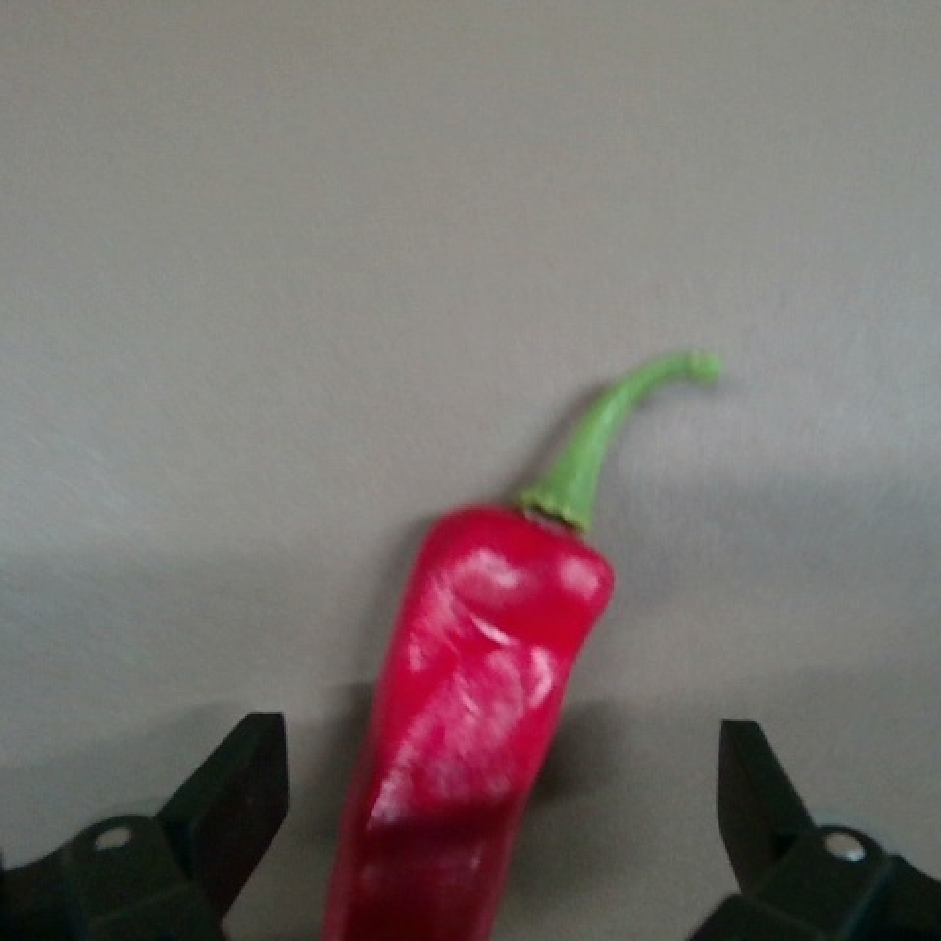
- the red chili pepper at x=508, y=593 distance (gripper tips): 1.6 in
